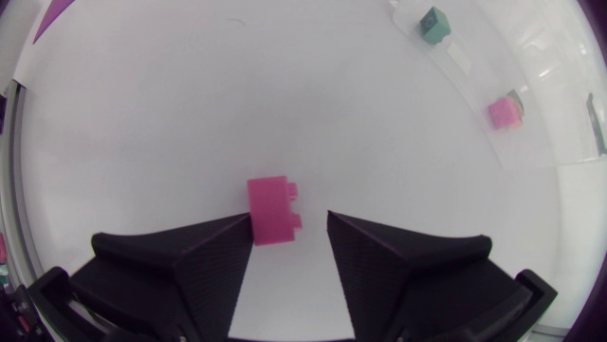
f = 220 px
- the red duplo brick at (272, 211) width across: 0.022m.
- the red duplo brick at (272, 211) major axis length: 0.036m.
